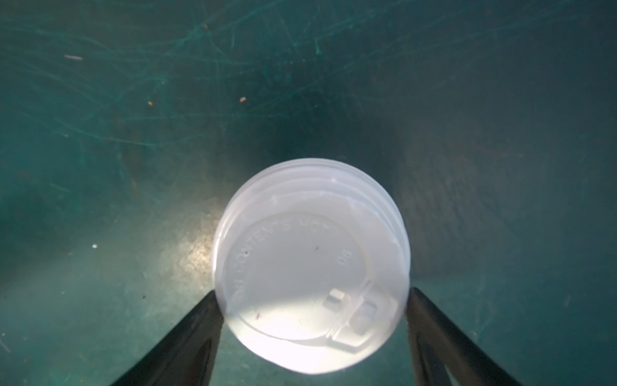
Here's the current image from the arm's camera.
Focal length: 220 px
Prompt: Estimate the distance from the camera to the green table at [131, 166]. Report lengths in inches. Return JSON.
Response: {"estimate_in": 3.8}

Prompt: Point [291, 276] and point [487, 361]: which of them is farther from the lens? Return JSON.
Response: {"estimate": "point [291, 276]"}

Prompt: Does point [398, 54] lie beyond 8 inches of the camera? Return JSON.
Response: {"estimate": false}

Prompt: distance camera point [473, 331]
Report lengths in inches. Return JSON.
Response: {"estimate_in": 5.0}

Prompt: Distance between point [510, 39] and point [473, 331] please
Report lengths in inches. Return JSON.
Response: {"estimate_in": 5.4}

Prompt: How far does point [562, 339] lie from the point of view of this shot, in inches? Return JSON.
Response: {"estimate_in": 5.1}

